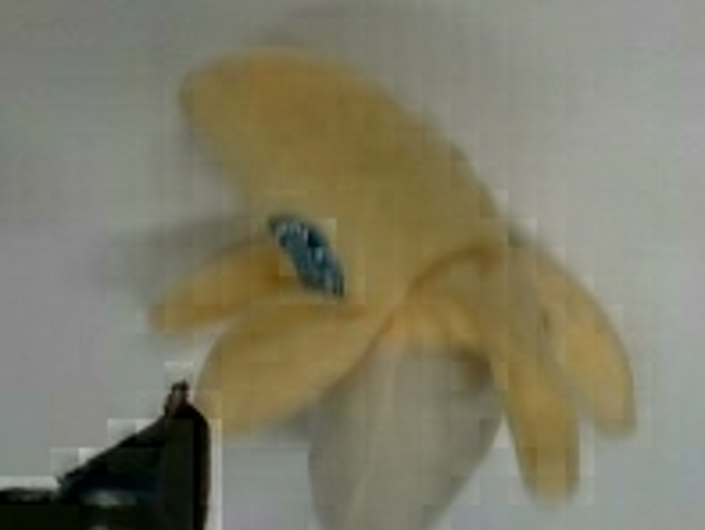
Find the depth of the point at column 166, row 495.
12.3 cm
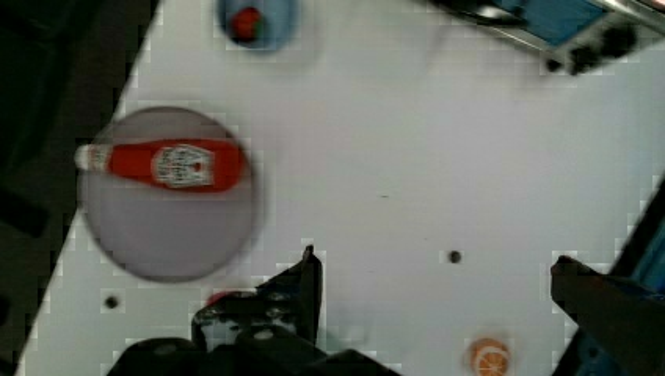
Find the depth of the point at column 287, row 307.
11.7 cm
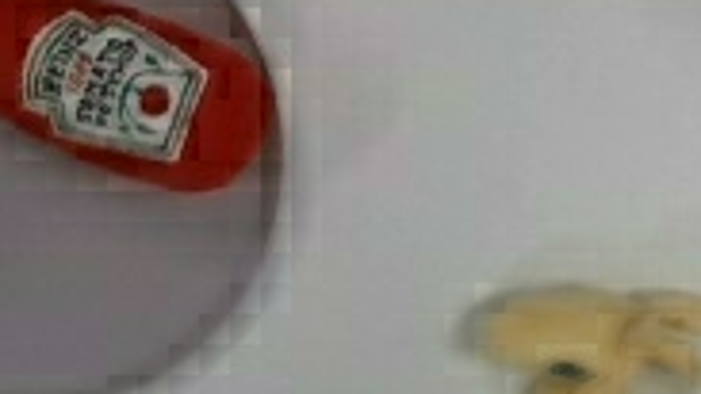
Find the depth of the point at column 427, row 281.
57.6 cm
